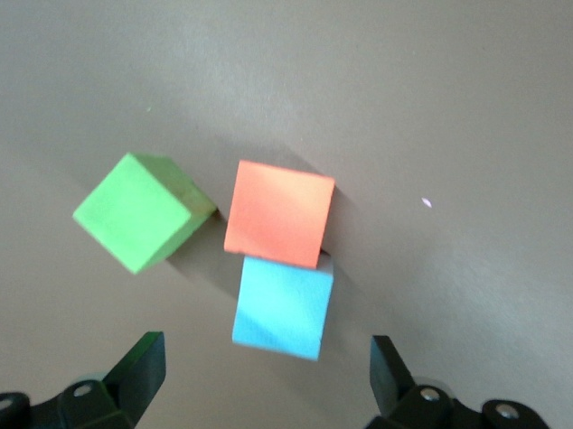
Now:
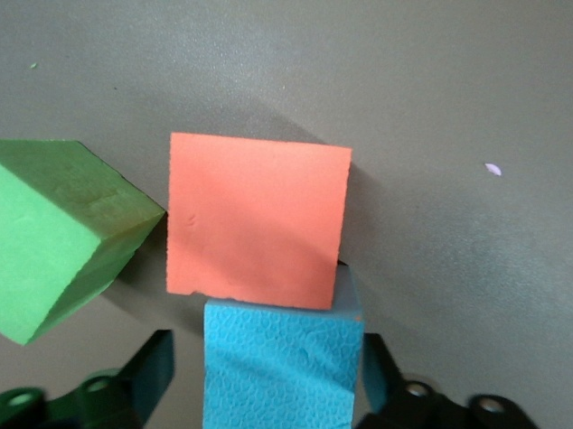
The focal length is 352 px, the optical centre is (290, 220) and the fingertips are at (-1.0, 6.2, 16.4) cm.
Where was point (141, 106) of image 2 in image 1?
[211, 141]
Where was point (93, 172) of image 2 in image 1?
[179, 177]
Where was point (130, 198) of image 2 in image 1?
[198, 195]
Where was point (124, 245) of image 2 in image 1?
[194, 223]
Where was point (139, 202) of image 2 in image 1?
[203, 199]
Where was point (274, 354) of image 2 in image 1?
[281, 290]
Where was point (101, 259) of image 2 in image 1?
[185, 228]
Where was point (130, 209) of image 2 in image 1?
[200, 202]
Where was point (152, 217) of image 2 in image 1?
[210, 209]
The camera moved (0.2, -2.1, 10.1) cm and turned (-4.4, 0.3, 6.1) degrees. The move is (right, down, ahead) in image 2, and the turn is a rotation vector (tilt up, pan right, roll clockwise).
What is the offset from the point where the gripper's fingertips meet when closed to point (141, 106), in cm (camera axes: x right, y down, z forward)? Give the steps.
Same point in image 1: (211, 141)
Lens distortion: small
Without the rotation = (211, 141) rotated by (4.4, -0.3, -6.1) degrees = (198, 121)
Disparity in x = 198 - 141 = 57 px
Pixels from centre = 198 - 290 = -92 px
Depth = (focal length * move right - pixels from centre * move ahead) / disparity = (352 * 0.2 - (-92) * 10.1) / 57 = (70.4 - (-929.2)) / 57 = 999.6 / 57 = 17.5 cm
Right of the camera: about -7.5 cm
Down from the camera: about -5.8 cm
Offset = (right, down, depth) - fingertips = (-7.5, -5.8, 17.5) - (-1.0, 6.2, 16.4) = (-6.5, -12.0, 1.1) cm
Would closing now pinch that exact spot? no
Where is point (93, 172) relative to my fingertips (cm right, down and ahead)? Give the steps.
Same point in image 1: (179, 177)
Lens distortion: small
Without the rotation = (179, 177) rotated by (4.4, -0.3, -6.1) degrees = (170, 162)
Disparity in x = 170 - 93 = 77 px
Pixels from centre = 170 - 290 = -120 px
Depth = (focal length * move right - pixels from centre * move ahead) / disparity = (352 * 0.2 - (-120) * 10.1) / 77 = (70.4 - (-1212)) / 77 = 1282.4 / 77 = 16.7 cm
Right of the camera = (x - centre x) * depth / focal length = (93 - 290) * 16.7 / 352 = -9.3 cm
Down from the camera = (y - centre y) * depth / focal length = (172 - 220) * 16.7 / 352 = -2.3 cm
Offset = (right, down, depth) - fingertips = (-9.3, -2.3, 16.7) - (-1.0, 6.2, 16.4) = (-8.3, -8.5, 0.3) cm
Would closing now pinch that exact spot? no
